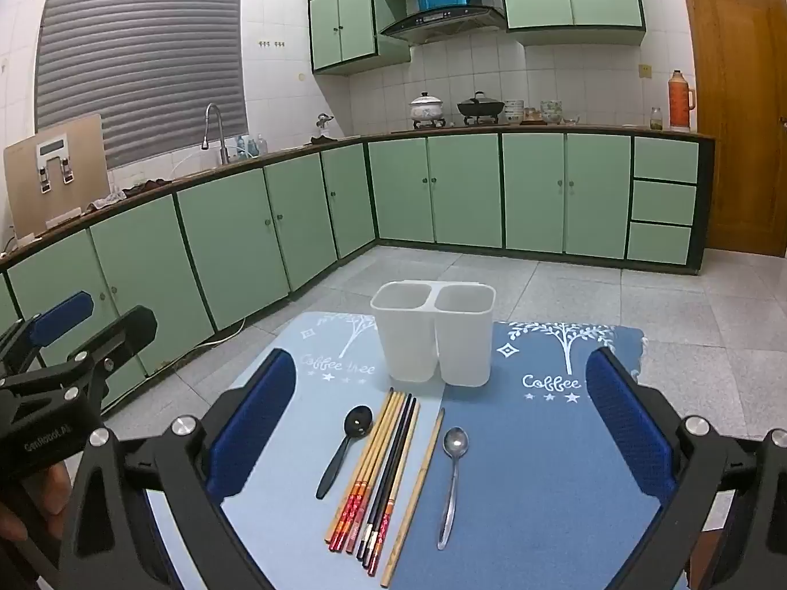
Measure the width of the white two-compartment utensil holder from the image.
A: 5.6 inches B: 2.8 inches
A
